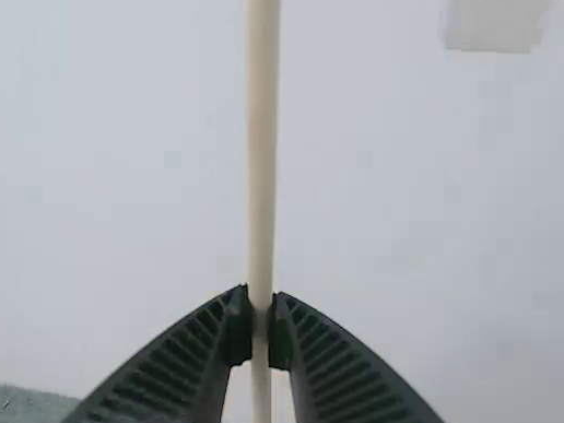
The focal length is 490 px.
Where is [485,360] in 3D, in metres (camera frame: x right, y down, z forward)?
(0.166, 0.121, 0.400)

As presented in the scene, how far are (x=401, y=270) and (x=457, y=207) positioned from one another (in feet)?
0.230

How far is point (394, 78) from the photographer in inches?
13.70

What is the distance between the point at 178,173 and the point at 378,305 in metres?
0.207

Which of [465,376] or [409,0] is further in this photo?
[465,376]

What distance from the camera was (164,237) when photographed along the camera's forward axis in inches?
18.29

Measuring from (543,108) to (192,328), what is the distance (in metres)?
0.304

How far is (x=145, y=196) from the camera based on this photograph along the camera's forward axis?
1.494 ft

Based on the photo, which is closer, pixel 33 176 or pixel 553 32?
pixel 553 32

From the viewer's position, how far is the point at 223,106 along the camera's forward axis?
398 mm

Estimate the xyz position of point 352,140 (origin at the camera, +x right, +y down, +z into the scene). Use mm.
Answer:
(54, -54, 375)

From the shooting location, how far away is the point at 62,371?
0.576 m

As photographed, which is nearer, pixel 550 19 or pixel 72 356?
pixel 550 19

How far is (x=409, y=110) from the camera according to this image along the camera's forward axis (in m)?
0.353

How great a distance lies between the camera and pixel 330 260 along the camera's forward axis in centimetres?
41.8

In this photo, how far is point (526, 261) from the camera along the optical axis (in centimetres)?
36.3

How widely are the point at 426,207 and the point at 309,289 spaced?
0.127 m

